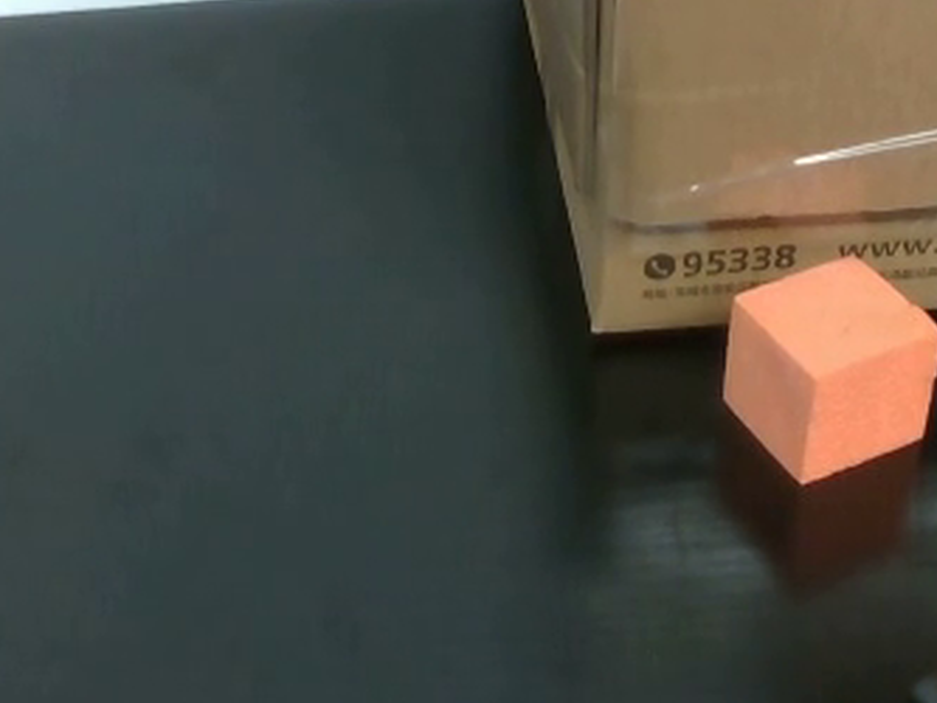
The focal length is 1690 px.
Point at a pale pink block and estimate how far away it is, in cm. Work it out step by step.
Position in the image: (831, 352)
Edges: (799, 276), (869, 460)
Size in the image = √((869 − 799)² + (460 − 276)²) = 197 px
Actual size ≈ 4.9 cm
Distance from the camera = focal length × actual size ÷ size in the image = 1690 × 4.9 ÷ 197 = 42.0 cm
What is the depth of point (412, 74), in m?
0.581
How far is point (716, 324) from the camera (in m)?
0.465
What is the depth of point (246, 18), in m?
0.619
